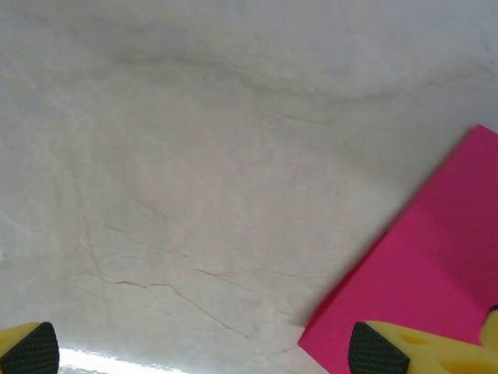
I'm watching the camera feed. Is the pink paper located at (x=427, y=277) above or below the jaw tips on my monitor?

above

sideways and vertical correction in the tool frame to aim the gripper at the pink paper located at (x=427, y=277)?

right 14.3 cm; down 6.7 cm

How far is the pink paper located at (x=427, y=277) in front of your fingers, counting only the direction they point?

~11.3 cm

